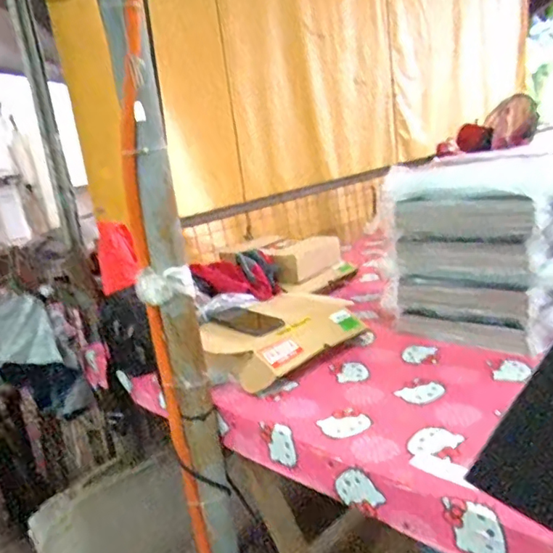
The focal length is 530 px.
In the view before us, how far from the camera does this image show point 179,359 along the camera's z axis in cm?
87.9

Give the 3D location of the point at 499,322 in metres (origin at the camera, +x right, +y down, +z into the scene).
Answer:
(0.409, 0.085, 0.976)

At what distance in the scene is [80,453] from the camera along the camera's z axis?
1.439 meters

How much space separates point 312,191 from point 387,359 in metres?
0.971

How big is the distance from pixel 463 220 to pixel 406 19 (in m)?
1.943

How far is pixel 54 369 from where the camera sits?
4.162 feet

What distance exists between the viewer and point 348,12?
89.06 inches

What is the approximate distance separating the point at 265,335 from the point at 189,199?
0.894 meters

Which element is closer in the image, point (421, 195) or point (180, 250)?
point (180, 250)

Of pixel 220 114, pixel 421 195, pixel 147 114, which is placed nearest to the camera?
pixel 147 114

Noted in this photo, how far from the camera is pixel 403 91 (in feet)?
8.327

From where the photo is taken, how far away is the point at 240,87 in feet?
6.314

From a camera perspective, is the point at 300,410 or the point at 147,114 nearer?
the point at 147,114

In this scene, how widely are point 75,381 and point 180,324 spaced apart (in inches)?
22.43

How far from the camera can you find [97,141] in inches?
55.25

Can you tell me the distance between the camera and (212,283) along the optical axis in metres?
1.236

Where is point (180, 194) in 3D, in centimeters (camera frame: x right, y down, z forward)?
(-32.4, -27.7, 179.1)

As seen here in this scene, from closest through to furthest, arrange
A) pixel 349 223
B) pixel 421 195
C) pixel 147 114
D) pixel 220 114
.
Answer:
pixel 147 114
pixel 421 195
pixel 220 114
pixel 349 223

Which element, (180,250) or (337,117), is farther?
(337,117)

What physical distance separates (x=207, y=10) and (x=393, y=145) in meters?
1.155

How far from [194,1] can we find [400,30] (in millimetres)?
1201

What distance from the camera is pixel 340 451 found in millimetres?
762

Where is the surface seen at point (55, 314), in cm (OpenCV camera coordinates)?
(-57.6, 9.9, 138.7)
